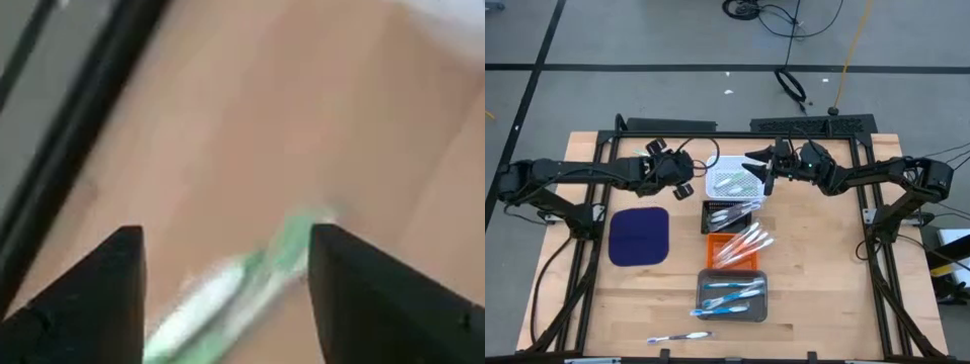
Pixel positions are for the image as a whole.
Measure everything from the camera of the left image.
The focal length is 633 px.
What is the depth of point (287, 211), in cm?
26.2
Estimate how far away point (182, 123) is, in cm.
30.3
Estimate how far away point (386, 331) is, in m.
0.08
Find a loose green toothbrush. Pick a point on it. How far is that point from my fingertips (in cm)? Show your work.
Where the fingertips would meet: pixel (223, 246), depth ≈ 11.0 cm
Loose green toothbrush: pixel (222, 306), depth ≈ 25.9 cm
Ahead = object depth − fingertip depth = 25.9 − 11.0 = 14.9 cm
Right of the fingertips ≈ 1.4 cm
Down from the fingertips ≈ 5.1 cm
Total distance = √(ahead² + right² + down²) = √(14.9² + 1.4² + 5.1²) = 15.8 cm
